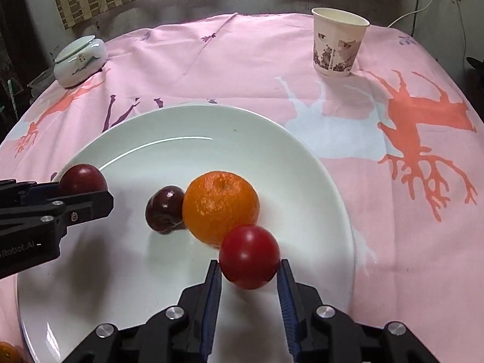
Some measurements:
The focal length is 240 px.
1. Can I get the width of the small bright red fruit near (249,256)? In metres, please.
0.029 m
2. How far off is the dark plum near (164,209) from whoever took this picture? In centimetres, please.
14.8 cm
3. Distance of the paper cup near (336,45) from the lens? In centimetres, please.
22.2 cm
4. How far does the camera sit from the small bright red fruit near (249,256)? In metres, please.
0.107 m
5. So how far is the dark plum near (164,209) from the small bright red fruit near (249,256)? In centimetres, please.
7.3 cm
